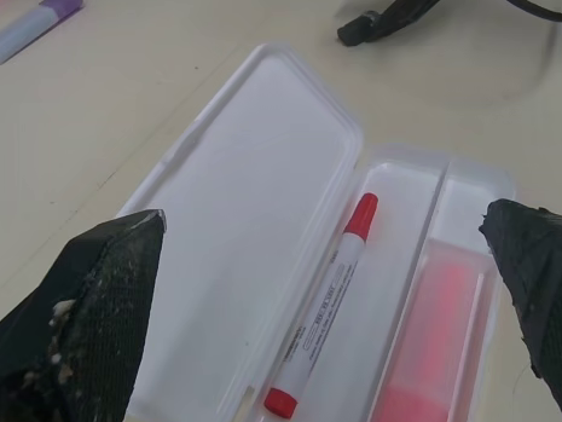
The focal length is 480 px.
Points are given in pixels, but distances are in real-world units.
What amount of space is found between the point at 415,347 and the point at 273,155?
0.113 meters

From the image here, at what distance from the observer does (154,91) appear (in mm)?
364

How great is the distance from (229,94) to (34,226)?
0.503 feet

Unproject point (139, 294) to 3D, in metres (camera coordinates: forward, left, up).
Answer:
(0.088, 0.026, -0.015)

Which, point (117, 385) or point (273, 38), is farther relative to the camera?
point (273, 38)

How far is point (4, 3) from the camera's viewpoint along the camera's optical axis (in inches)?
18.99

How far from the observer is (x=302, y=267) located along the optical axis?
239mm

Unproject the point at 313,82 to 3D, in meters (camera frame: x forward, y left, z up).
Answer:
(0.265, -0.018, 0.072)

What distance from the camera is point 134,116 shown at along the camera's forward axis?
347mm

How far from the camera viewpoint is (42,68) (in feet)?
1.318

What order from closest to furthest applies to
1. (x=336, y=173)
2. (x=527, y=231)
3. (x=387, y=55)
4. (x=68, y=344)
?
1. (x=68, y=344)
2. (x=527, y=231)
3. (x=336, y=173)
4. (x=387, y=55)

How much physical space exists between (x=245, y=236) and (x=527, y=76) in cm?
24.2

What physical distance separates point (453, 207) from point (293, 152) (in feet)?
0.312

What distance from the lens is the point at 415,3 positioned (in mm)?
333

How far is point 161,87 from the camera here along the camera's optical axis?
14.39 inches

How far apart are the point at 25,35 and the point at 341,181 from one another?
338mm

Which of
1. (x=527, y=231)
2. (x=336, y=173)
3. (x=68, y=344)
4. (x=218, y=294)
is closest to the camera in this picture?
(x=68, y=344)

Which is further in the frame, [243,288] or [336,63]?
[336,63]

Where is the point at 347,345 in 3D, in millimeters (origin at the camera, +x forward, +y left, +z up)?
(223, -31, -62)

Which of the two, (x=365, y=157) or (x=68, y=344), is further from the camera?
(x=365, y=157)

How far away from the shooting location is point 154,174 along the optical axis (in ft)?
0.644

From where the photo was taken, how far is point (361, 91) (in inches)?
13.21

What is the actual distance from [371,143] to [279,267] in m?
0.112
